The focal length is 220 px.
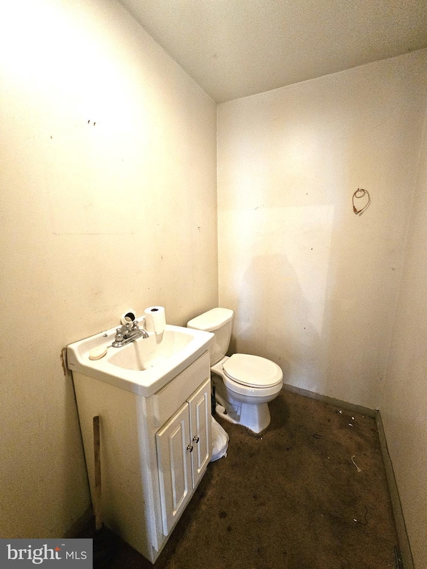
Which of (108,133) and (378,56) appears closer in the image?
(108,133)

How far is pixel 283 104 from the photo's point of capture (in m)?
1.59

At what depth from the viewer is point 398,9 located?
101 cm

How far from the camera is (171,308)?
1.49 meters

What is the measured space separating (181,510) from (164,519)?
149 mm

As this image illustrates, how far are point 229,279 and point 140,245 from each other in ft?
3.31

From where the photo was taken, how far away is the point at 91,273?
976 mm

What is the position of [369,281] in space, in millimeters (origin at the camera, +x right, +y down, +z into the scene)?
(1101, -23, 1529)

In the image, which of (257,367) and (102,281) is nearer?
(102,281)

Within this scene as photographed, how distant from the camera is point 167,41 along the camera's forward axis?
119 cm

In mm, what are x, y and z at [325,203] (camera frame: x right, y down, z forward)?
(812, -583, 1569)

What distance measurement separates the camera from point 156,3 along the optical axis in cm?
98

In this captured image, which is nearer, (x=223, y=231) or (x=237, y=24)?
(x=237, y=24)

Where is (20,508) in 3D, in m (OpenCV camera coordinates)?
(-0.70, 0.81, 0.78)

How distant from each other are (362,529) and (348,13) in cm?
244

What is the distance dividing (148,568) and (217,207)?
7.04 feet

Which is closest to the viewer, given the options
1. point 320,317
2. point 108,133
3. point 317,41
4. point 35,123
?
point 35,123

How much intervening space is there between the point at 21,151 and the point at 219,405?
184cm

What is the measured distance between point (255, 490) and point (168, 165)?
1.92 meters

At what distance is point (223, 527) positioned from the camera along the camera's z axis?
3.34ft

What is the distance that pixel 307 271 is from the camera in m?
1.71

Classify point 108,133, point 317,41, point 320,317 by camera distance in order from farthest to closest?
point 320,317 > point 317,41 > point 108,133

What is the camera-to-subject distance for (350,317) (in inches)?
63.9
